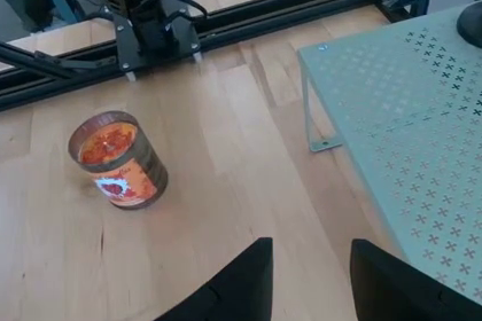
- gripper pushed 400 millimeters where it points... still short of the metal-lidded jar at (110, 148)?
= nope
- How far past the fingertips, in the pointing direction, is the orange label at (125, 186) (millimetres)? Roughly is fine. Number only.
= 284
- Which way is the metal-lidded jar at (110, 148) from the fingertips, left or right, and how far (millimetres)? Roughly is fine.
= left: 187
- What's the lateral misalignment of the orange label at (125, 186) relative to the jaws (millimetres)? Roughly is fine.
= left: 179
